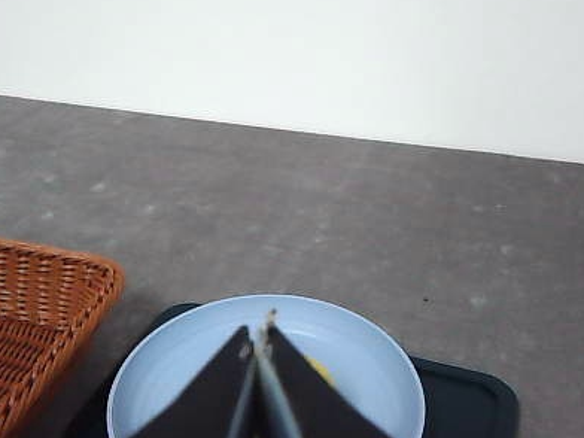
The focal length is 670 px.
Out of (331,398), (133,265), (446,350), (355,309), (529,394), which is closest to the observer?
(331,398)

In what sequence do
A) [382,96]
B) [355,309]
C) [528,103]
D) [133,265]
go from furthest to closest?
[382,96] > [528,103] > [133,265] > [355,309]

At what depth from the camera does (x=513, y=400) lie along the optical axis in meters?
0.452

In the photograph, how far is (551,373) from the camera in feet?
1.580

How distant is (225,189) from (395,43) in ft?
0.810

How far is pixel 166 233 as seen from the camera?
2.088ft

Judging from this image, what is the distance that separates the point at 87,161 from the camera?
0.768m

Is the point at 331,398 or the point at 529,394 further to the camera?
the point at 529,394

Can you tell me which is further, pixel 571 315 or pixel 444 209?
pixel 444 209

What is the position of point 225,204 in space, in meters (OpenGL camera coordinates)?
(-0.068, 0.014, -0.682)

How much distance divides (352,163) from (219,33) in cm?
22.7

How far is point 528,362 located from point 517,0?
377mm

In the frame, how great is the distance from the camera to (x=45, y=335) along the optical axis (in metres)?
0.499

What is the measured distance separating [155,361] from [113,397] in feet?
0.153

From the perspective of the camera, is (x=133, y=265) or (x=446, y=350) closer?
(x=446, y=350)

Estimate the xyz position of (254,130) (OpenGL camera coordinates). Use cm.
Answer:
(-4.8, 11.1, -83.6)

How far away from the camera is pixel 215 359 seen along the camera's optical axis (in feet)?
0.365

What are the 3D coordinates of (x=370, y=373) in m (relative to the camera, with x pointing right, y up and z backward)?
(0.053, -0.104, -0.459)

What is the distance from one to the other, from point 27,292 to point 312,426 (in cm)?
46.9

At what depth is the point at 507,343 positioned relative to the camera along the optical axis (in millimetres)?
507

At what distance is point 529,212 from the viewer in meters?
0.660

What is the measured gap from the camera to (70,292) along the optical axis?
0.498 metres

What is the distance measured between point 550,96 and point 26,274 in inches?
21.52
